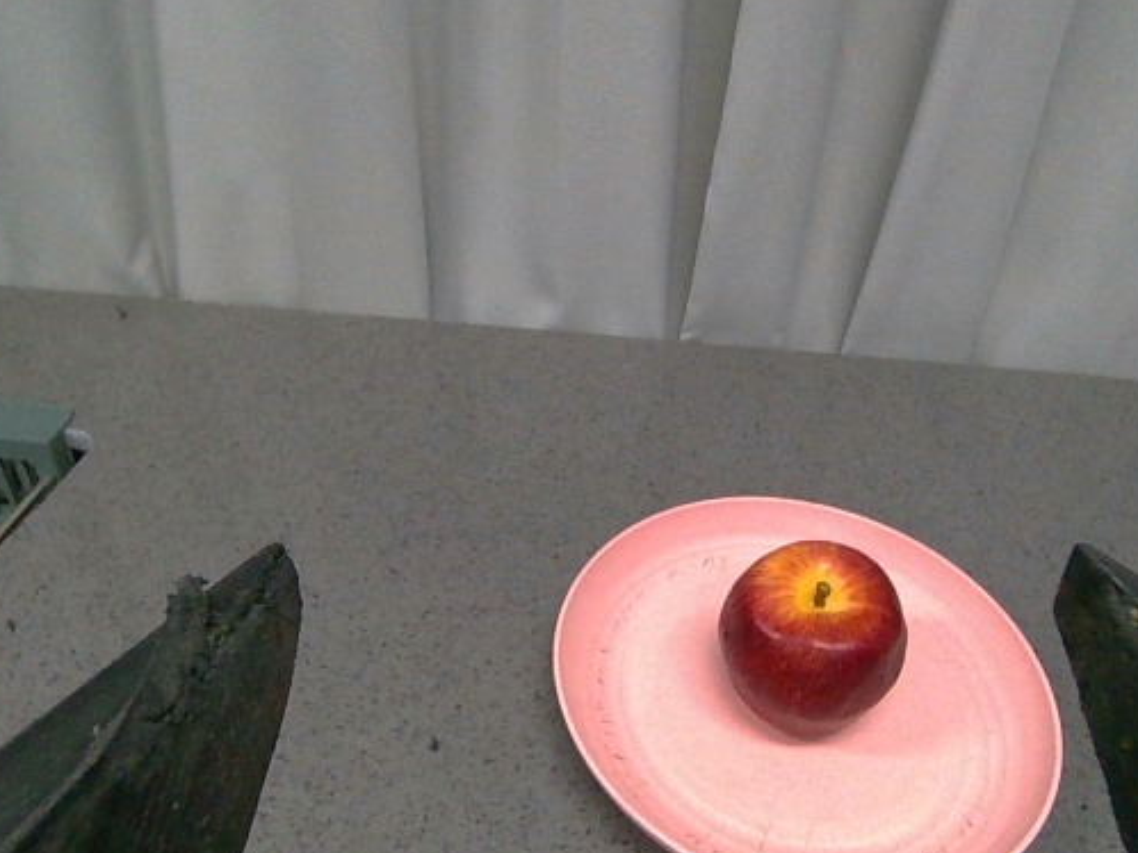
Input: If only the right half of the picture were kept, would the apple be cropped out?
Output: no
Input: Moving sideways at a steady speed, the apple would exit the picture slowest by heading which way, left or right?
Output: left
